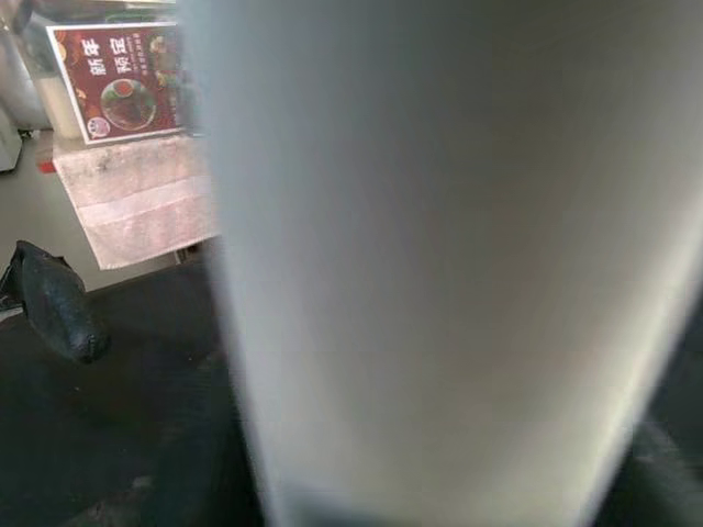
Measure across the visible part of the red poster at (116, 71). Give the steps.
True size: about 15.5 cm
Edge pixels: (114, 25), (121, 138)
Size in the image = sqrt((121 - 114)^2 + (138 - 25)^2) = 113 px
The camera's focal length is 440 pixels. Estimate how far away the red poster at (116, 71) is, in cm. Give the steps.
Distance from the camera = focal length * true size / size in the image = 440 * 15.5 / 113 = 60.4 cm
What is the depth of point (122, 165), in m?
0.674
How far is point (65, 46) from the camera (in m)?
0.592
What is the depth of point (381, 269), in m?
0.050
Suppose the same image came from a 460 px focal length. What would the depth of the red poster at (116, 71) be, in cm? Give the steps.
Distance from the camera = focal length * true size / size in the image = 460 * 15.5 / 113 = 63.1 cm
